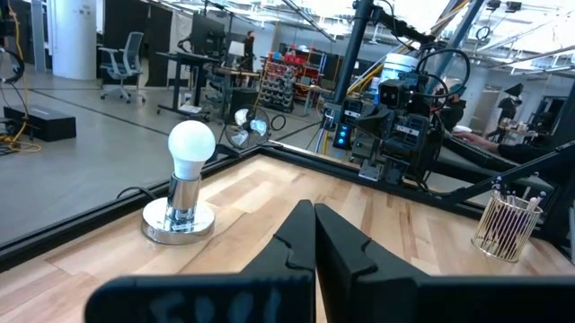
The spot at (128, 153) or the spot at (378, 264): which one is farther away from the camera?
That's the spot at (128, 153).
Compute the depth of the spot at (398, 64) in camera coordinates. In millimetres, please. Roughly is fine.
The camera is 537 mm from the spot at (398, 64).
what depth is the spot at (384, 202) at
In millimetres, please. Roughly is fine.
Roughly 495 mm.
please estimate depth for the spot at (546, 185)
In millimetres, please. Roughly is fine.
Its depth is about 490 mm.
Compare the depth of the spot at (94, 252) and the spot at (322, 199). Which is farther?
The spot at (322, 199), I'd say.
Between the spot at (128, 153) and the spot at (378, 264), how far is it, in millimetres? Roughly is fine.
The distance is about 2392 mm.
